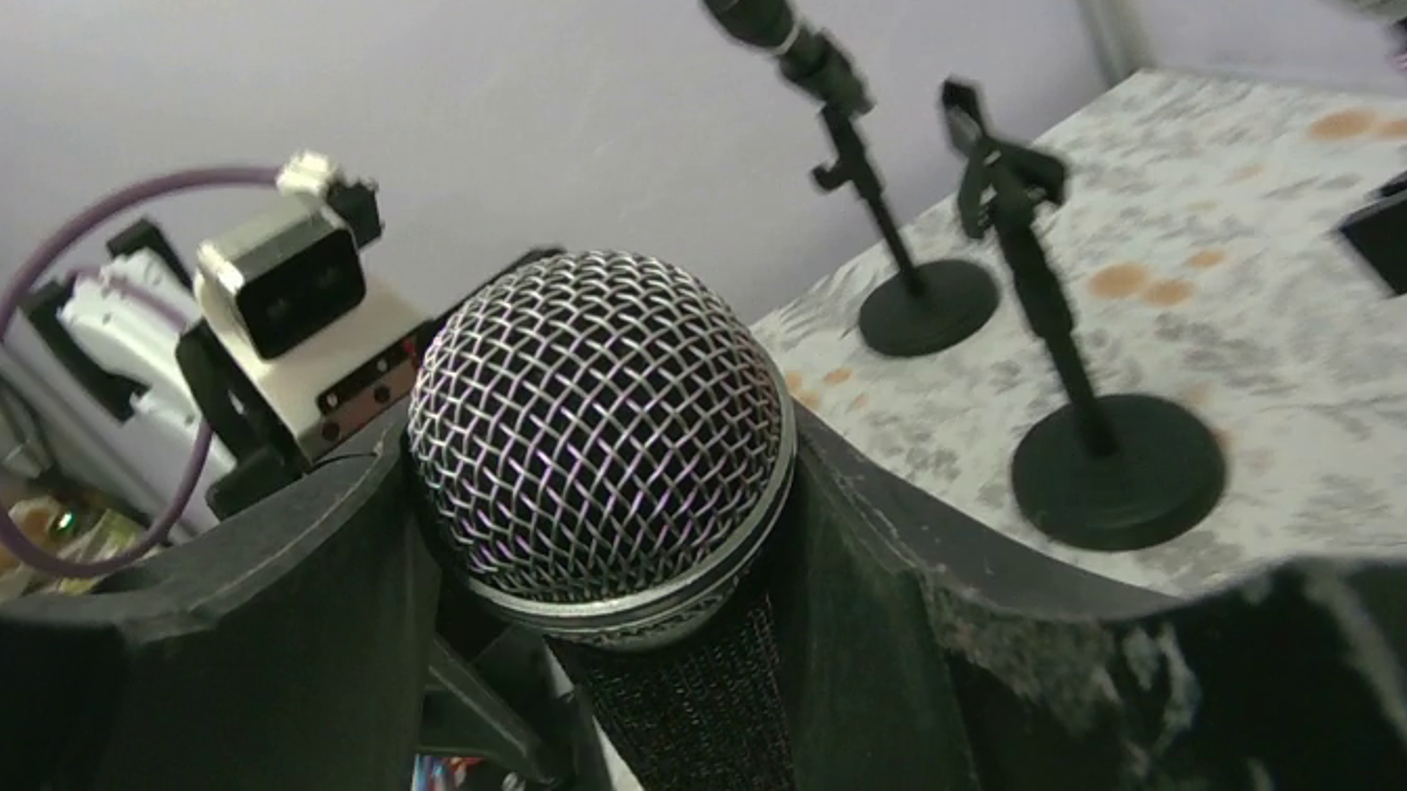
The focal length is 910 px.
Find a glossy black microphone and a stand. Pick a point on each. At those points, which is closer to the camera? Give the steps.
Glossy black microphone: pixel (604, 430), depth ≈ 10.8 cm
Stand: pixel (1114, 476), depth ≈ 48.6 cm
Depths: 10.8 < 48.6
Answer: glossy black microphone
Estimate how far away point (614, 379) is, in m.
0.110
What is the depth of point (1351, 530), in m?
0.413
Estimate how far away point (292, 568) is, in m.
0.078
